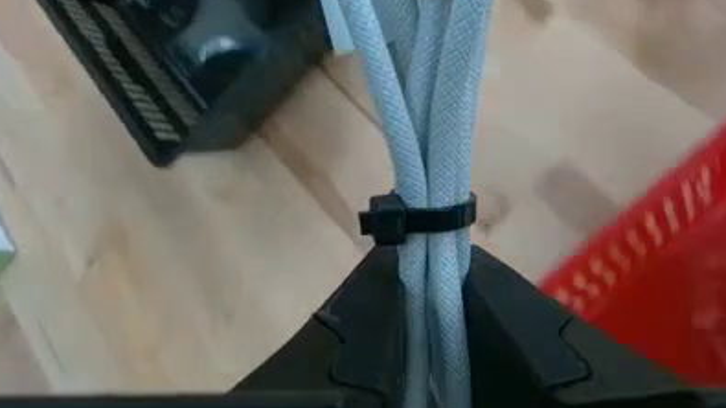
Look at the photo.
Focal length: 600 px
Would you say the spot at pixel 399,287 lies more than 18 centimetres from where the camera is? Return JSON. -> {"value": false}
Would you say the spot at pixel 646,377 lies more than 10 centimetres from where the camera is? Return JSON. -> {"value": false}
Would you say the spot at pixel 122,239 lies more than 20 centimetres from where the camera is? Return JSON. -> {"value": true}
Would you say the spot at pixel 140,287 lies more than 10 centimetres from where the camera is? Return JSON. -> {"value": true}
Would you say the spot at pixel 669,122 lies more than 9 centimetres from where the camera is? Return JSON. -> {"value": true}
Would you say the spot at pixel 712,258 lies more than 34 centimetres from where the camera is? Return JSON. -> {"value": false}
